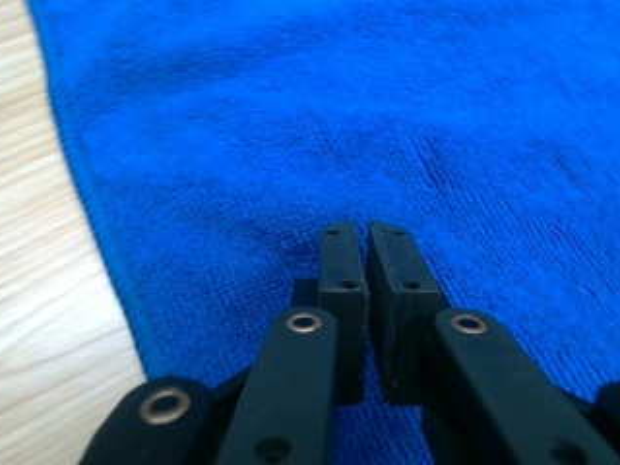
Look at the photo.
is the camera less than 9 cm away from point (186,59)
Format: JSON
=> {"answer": false}
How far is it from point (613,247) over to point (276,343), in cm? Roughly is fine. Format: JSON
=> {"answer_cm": 15}
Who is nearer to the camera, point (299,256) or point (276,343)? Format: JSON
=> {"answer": "point (276,343)"}
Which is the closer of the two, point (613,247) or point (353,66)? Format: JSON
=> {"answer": "point (613,247)"}
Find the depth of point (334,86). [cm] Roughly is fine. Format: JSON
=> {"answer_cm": 18}
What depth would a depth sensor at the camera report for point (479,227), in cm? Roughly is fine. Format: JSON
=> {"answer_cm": 15}
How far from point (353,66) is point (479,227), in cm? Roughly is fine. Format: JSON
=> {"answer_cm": 9}
